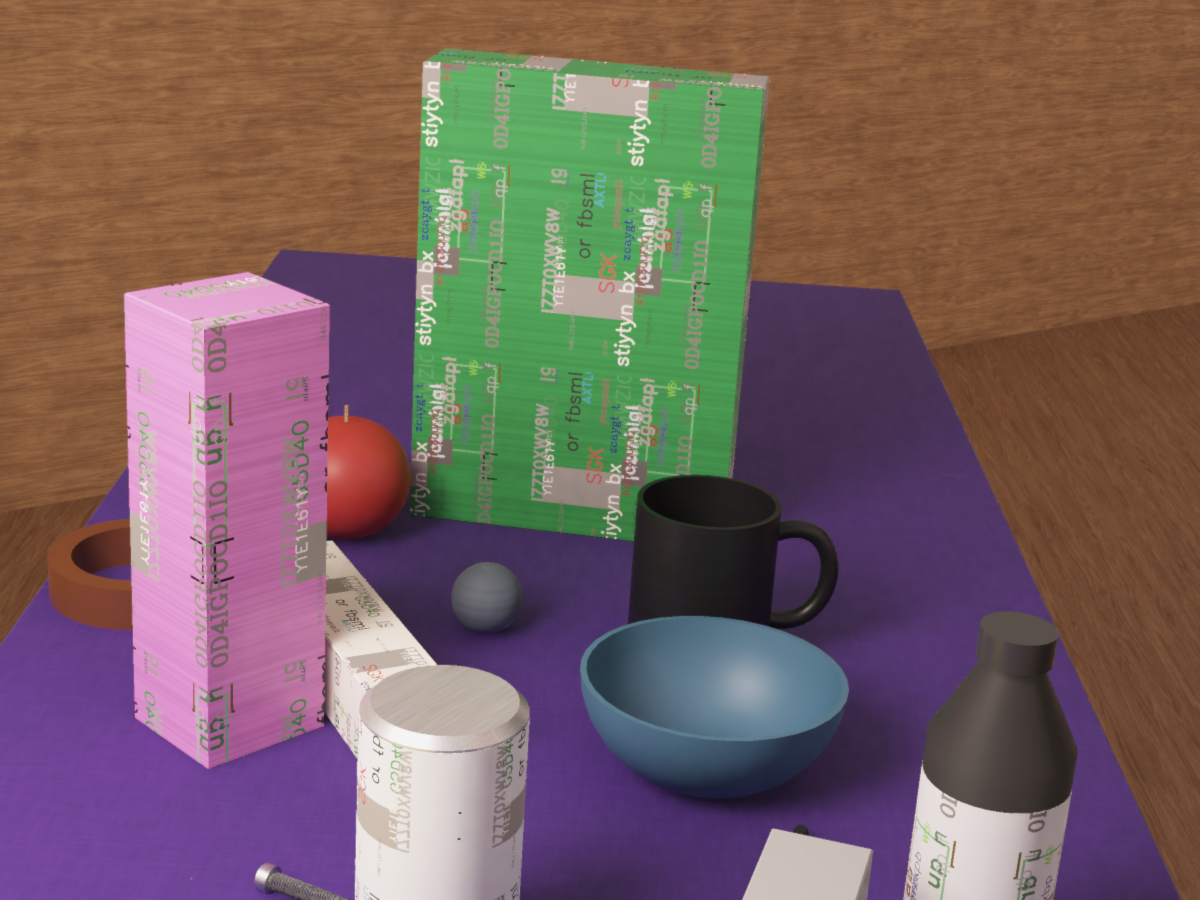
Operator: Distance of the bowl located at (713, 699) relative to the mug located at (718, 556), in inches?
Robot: 2.9 in
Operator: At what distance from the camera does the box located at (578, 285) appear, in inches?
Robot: 45.5 in
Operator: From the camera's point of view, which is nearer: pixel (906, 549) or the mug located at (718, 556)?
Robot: the mug located at (718, 556)
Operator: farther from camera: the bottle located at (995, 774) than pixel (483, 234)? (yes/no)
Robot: no
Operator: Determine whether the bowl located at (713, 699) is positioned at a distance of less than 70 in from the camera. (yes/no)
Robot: yes
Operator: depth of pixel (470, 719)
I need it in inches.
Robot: 28.6 in
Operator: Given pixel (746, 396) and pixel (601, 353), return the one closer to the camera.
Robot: pixel (601, 353)
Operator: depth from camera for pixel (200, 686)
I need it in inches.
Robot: 35.6 in
